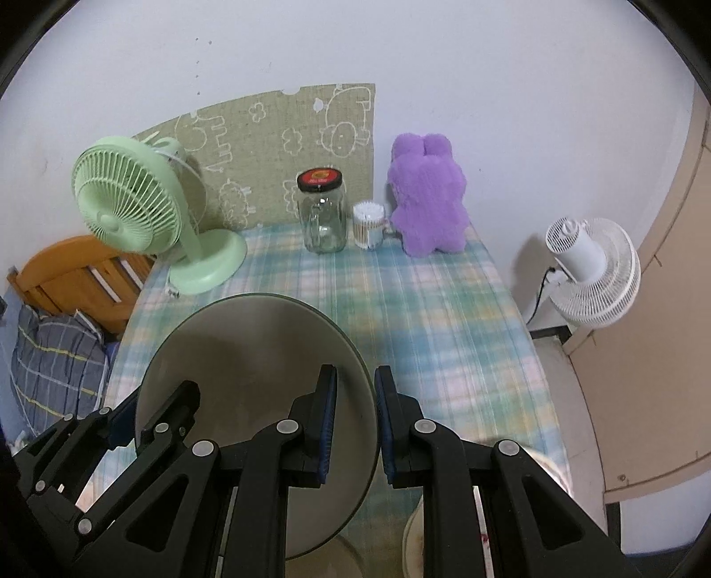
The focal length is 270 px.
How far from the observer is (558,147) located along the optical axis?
16.35 inches

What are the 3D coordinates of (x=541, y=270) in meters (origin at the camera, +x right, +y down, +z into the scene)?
(0.616, -0.112, 0.744)

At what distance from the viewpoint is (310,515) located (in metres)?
0.10

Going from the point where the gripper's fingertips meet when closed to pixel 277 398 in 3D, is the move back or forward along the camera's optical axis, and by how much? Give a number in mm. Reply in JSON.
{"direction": "forward", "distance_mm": 22}

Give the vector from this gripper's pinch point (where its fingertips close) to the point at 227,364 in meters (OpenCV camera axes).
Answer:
(-0.075, -0.002, 0.016)

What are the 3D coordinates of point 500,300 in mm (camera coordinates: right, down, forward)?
(246, -6, 414)

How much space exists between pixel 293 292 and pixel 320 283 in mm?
46

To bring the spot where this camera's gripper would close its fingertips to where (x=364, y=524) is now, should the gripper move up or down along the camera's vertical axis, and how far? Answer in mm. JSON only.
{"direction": "down", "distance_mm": 207}

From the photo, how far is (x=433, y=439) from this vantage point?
7.1 centimetres

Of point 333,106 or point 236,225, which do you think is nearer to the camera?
point 333,106

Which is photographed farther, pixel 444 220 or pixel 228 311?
pixel 444 220

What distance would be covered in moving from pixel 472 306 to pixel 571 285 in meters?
0.36

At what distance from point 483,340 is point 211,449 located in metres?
0.39

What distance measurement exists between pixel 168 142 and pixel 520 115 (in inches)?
25.65

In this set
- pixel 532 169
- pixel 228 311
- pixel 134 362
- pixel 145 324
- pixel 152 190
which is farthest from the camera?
pixel 532 169

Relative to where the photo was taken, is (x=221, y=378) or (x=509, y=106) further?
(x=509, y=106)

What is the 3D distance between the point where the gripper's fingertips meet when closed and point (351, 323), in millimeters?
271

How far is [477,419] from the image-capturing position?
0.30 metres

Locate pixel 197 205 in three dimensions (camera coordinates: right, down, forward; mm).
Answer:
(-337, -213, 494)

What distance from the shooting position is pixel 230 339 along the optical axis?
140mm

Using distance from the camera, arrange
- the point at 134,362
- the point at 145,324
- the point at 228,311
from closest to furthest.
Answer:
1. the point at 228,311
2. the point at 134,362
3. the point at 145,324

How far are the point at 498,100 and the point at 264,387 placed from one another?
582 millimetres

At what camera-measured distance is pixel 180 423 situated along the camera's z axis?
107mm

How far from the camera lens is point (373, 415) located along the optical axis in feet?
0.32

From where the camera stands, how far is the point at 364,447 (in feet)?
0.33

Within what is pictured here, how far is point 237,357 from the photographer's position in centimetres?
14.5

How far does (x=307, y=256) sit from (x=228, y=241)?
169 mm
